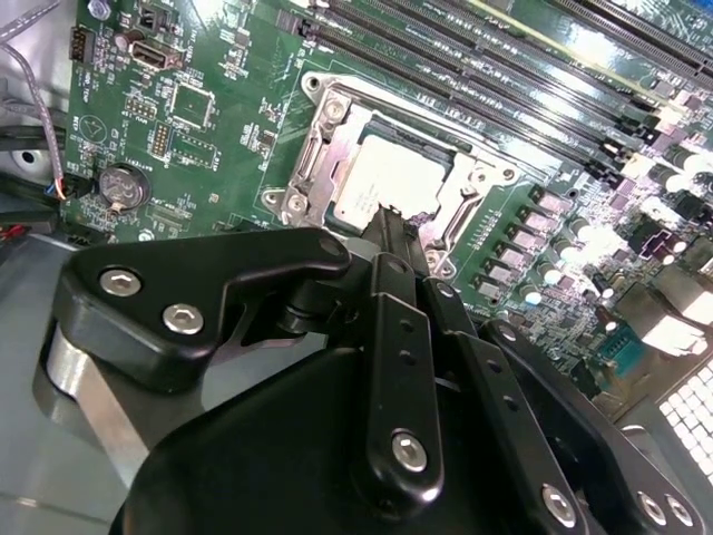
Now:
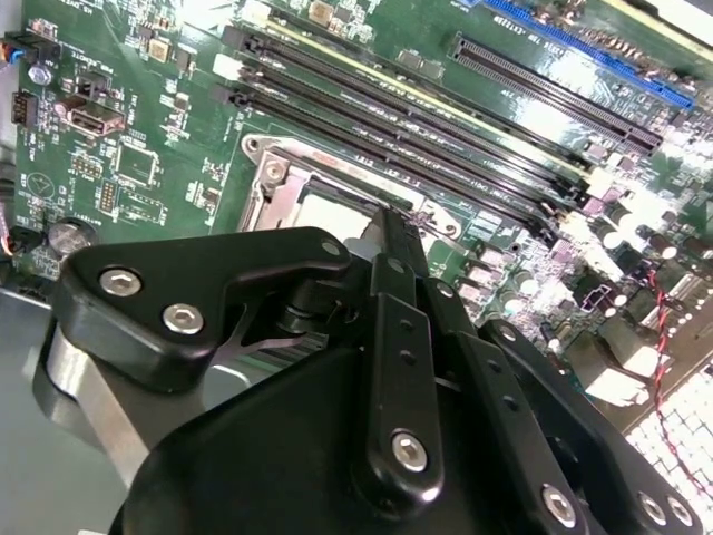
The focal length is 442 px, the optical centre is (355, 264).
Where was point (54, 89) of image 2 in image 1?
[111, 25]
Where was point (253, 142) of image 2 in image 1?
[313, 80]
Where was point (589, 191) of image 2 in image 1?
[659, 127]
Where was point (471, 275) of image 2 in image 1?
[528, 222]
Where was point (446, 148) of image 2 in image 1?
[510, 86]
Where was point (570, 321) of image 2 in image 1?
[623, 272]
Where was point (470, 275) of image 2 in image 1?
[527, 222]
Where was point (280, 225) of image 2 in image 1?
[336, 168]
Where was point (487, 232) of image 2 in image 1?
[545, 177]
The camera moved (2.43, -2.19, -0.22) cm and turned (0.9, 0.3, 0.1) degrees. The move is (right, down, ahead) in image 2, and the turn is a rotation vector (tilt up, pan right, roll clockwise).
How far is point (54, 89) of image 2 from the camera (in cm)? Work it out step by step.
In image 1: (111, 25)
Lens distortion: small
Without the rotation = (111, 25) rotated by (-0.9, -0.3, -0.1) degrees = (110, 34)
Parallax in x = 110 - 54 = 56 px
Pixels from centre = 110 - 355 = -245 px
Depth = (focal length * move right - pixels from centre * move ahead) / parallax = (442 * 2.43 - (-245) * (-0.22)) / 56 = (1074.06 - 53.9) / 56 = 1020.16 / 56 = 18.2 cm
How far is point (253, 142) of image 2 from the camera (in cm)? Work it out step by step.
In image 1: (313, 80)
Lens distortion: small
Without the rotation = (313, 80) rotated by (-0.9, -0.3, -0.1) degrees = (311, 88)
Parallax in x = 311 - 253 = 58 px
Pixels from centre = 311 - 355 = -44 px
Depth = (focal length * move right - pixels from centre * move ahead) / parallax = (442 * 2.43 - (-44) * (-0.22)) / 58 = (1074.06 - 9.68) / 58 = 1064.38 / 58 = 18.4 cm
